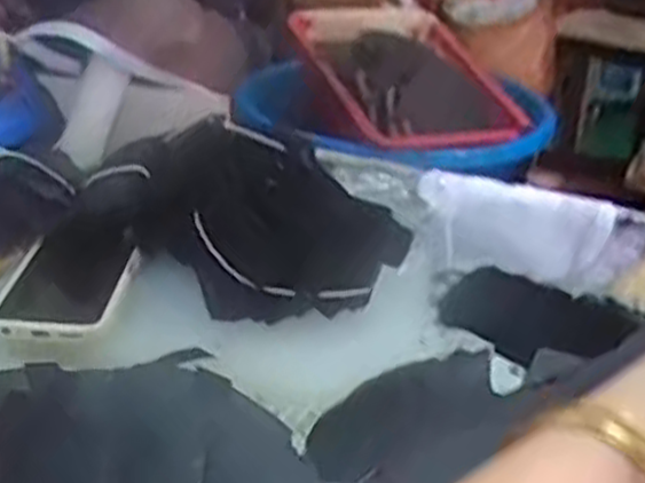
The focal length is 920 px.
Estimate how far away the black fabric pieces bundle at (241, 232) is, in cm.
66.0
